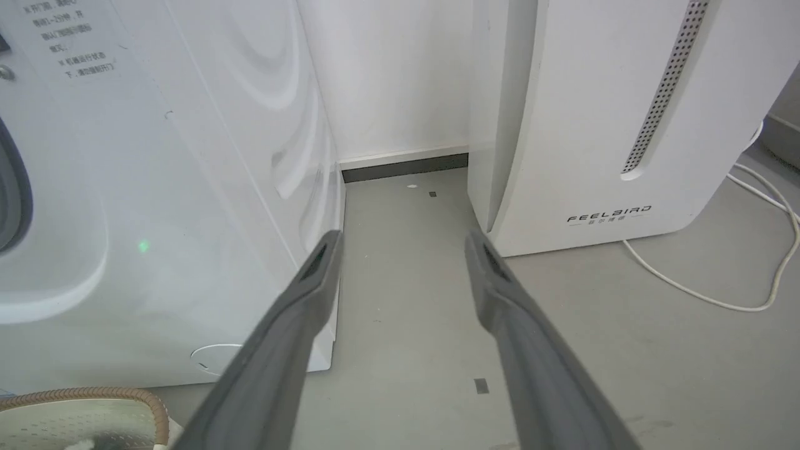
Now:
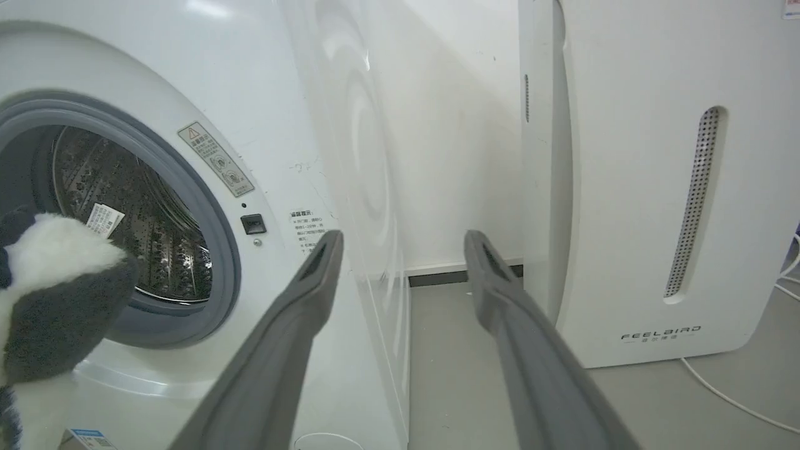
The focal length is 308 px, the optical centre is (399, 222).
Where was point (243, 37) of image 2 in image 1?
out of view
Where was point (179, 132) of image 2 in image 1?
out of view
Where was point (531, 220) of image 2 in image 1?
[480, 83]
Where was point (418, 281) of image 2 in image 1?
[353, 176]
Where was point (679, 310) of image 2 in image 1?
[634, 188]
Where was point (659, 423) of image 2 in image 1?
[596, 304]
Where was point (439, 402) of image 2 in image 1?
[371, 299]
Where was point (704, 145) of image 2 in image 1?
out of view
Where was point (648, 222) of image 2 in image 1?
[624, 70]
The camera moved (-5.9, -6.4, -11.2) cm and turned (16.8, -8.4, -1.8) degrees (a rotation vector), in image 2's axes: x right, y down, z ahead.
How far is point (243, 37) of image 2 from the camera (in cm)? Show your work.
Same point in image 1: out of view, so can't triangulate
Depth ≈ 24.1 cm
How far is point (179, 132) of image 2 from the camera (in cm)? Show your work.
Same point in image 1: out of view, so can't triangulate
Depth ≈ 29.4 cm
